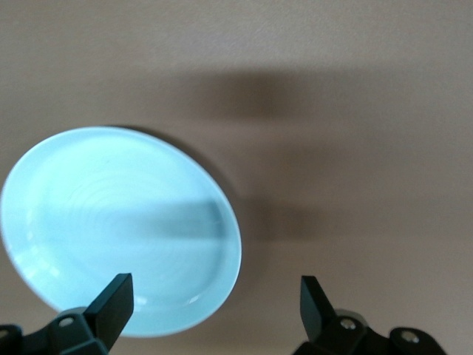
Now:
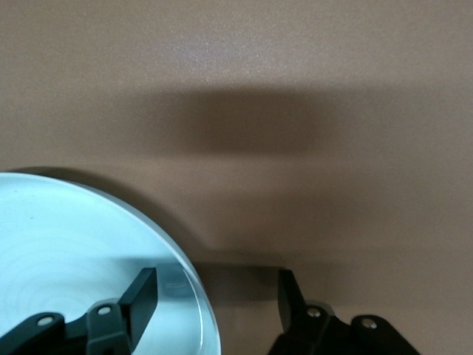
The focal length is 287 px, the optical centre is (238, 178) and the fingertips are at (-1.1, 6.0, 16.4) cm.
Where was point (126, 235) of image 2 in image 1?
[179, 176]
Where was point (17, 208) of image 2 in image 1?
[99, 154]
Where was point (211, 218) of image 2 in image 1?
[240, 165]
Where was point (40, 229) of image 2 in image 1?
[113, 170]
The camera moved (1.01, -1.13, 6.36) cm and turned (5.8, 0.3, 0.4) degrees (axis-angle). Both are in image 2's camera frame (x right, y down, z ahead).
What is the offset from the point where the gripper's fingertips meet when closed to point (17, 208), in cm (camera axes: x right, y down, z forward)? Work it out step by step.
Match in image 1: (99, 154)
Lens distortion: small
Without the rotation = (99, 154) rotated by (-5.8, -0.3, -0.4) degrees = (98, 184)
Shift in x = 98 - 17 = 81 px
Pixels from centre = 98 - 238 = -140 px
Depth = (focal length * move right - pixels from centre * move ahead) / shift = (287 * 1.01 - (-140) * 6.36) / 81 = (289.87 - (-890.4)) / 81 = 1180.27 / 81 = 14.6 cm
Right of the camera ~ -11.4 cm
Down from the camera ~ 1.5 cm
From the fingertips = (right, down, depth) - fingertips = (-11.4, 1.5, 14.6) - (-1.1, 6.0, 16.4) = (-10.3, -4.5, -1.8) cm
Would closing now pinch that exact spot? no
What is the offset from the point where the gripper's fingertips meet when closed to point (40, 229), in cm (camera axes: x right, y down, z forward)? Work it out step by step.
Match in image 1: (113, 170)
Lens distortion: small
Without the rotation = (113, 170) rotated by (-5.8, -0.3, -0.4) degrees = (111, 200)
Shift in x = 111 - 40 = 71 px
Pixels from centre = 111 - 238 = -127 px
Depth = (focal length * move right - pixels from centre * move ahead) / shift = (287 * 1.01 - (-127) * 6.36) / 71 = (289.87 - (-807.72)) / 71 = 1097.59 / 71 = 15.5 cm
Right of the camera = (x - centre x) * depth / focal length = (40 - 238) * 15.5 / 287 = -10.7 cm
Down from the camera = (y - centre y) * depth / focal length = (229 - 178) * 15.5 / 287 = 2.8 cm
From the fingertips = (right, down, depth) - fingertips = (-10.7, 2.8, 15.5) - (-1.1, 6.0, 16.4) = (-9.6, -3.2, -0.9) cm
Would closing now pinch that exact spot? no
